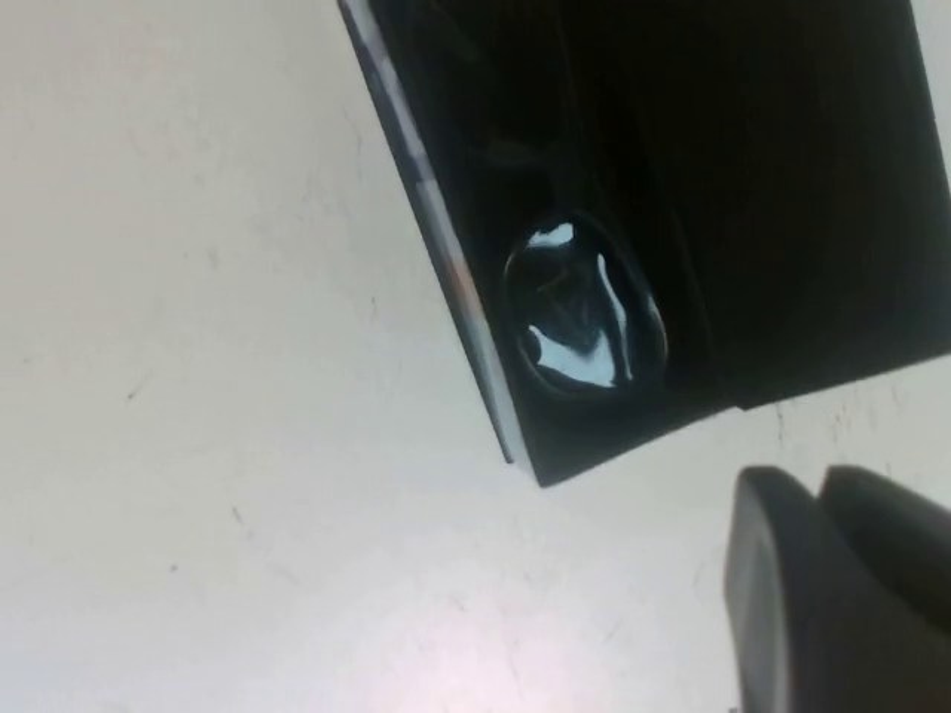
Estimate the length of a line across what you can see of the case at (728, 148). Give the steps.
Real span ≈ 14.1 cm
Endpoints: (426, 248), (926, 83)
Span in the image = √((926 − 426)² + (248 − 83)²) = 527 px
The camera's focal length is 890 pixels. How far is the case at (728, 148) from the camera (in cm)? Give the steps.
Depth = focal length × real span / span in the image = 890 × 14.1 / 527 = 23.8 cm
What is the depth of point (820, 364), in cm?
25.5
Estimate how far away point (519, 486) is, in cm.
28.9
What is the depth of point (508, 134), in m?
0.234
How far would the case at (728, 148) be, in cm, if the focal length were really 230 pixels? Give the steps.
Depth = focal length × real span / span in the image = 230 × 14.1 / 527 = 6.2 cm
